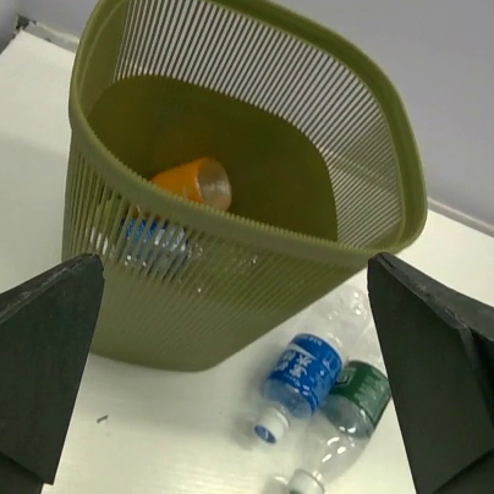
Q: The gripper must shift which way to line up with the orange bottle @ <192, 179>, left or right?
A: left
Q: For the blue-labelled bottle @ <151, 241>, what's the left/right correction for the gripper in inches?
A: 2.2 to the left
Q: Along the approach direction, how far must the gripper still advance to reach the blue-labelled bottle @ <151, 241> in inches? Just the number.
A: 3.2
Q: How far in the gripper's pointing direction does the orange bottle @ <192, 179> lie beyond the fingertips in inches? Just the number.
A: 10.1
